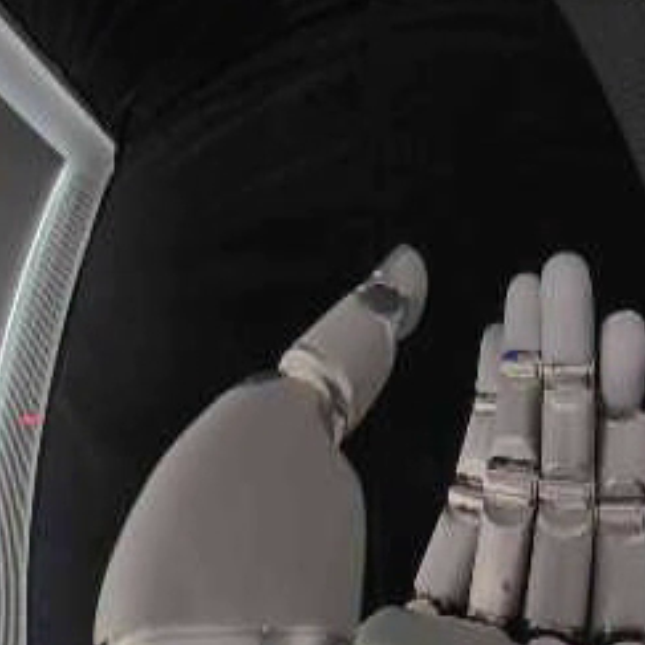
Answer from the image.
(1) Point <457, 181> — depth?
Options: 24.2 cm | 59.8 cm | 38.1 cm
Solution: 59.8 cm
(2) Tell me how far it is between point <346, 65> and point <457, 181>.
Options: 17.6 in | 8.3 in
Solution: 17.6 in
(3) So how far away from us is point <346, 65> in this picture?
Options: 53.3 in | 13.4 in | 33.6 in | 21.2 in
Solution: 33.6 in
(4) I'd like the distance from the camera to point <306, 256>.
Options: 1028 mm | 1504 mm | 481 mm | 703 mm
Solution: 703 mm
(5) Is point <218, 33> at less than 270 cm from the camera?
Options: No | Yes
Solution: Yes
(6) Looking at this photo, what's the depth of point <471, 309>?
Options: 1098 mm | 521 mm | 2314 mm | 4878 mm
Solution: 521 mm
